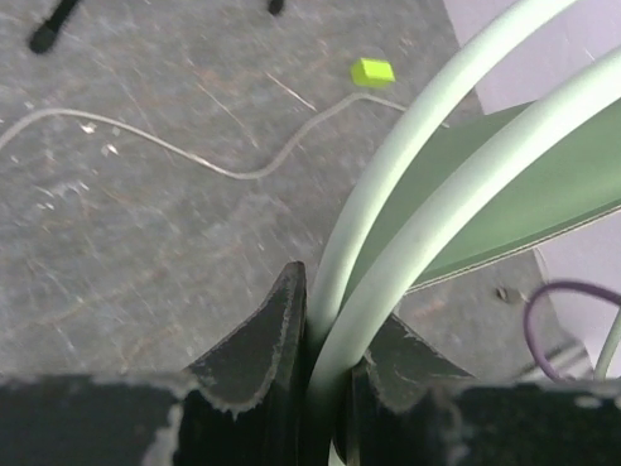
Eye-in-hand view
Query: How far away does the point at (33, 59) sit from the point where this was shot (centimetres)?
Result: approx. 44.4 cm
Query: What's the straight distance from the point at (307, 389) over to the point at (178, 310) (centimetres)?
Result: approx. 38.0 cm
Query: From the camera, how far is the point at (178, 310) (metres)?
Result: approx. 0.461 m
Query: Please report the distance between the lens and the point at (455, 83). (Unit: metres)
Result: approx. 0.092 m
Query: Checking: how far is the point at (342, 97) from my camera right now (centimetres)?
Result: approx. 65.0 cm
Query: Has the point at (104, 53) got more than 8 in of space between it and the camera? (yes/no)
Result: yes
